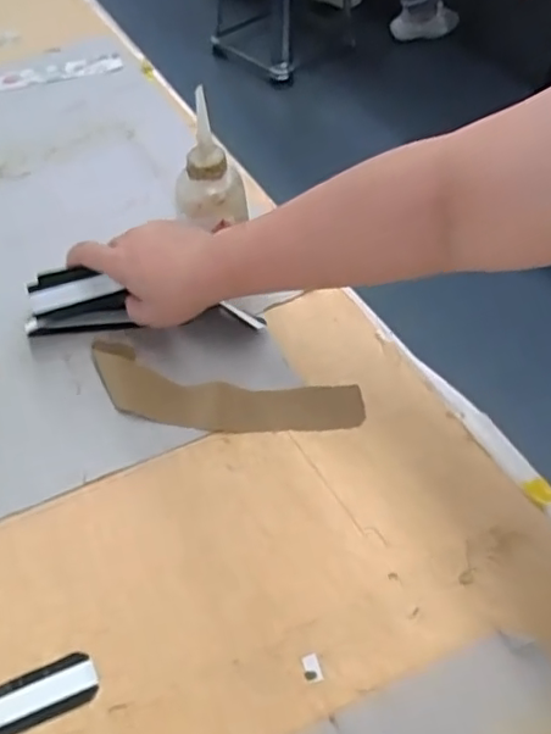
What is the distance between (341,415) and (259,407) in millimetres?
63

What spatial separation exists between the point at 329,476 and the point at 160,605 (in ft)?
0.48

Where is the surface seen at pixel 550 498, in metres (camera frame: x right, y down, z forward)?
(0.183, 0.090, 0.483)

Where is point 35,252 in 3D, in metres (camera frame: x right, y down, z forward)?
(-0.232, -0.107, 0.656)

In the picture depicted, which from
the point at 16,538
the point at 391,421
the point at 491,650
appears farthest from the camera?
the point at 391,421

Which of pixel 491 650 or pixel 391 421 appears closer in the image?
pixel 491 650

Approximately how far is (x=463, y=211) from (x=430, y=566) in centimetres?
22.2

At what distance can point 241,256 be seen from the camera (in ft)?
1.57

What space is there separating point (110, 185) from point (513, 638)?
1.810 ft

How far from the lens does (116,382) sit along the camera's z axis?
20.97 inches

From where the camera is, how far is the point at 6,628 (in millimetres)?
416

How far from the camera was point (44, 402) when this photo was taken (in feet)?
1.76

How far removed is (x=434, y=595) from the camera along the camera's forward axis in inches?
17.28

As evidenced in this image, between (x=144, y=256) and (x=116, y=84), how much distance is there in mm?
436

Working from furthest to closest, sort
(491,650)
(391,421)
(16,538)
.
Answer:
(391,421) → (16,538) → (491,650)

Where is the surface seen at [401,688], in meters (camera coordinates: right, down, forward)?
(0.072, 0.188, 0.403)

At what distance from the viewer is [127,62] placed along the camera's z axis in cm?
85.5

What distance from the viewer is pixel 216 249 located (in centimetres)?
49.0

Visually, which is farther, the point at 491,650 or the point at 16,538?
the point at 16,538

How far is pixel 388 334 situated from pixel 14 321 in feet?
1.04

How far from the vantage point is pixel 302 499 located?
0.48 meters

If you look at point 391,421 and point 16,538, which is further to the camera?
point 391,421

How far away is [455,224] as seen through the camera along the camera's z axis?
386 mm
